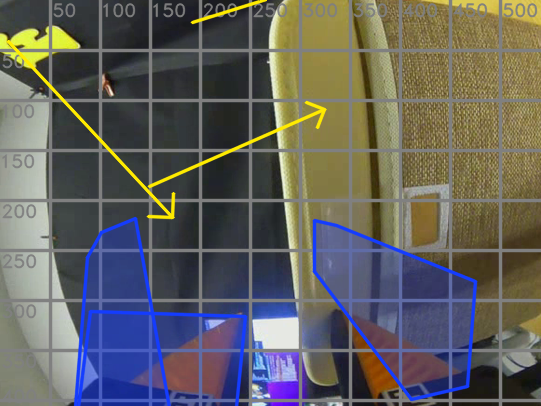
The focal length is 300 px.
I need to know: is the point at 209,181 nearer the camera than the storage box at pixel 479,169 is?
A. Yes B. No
B
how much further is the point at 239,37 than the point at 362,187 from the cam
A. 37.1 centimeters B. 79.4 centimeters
B
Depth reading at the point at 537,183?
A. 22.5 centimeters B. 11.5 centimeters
B
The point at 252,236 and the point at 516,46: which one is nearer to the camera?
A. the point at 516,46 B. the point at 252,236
A
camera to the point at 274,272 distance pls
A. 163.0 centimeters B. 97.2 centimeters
B
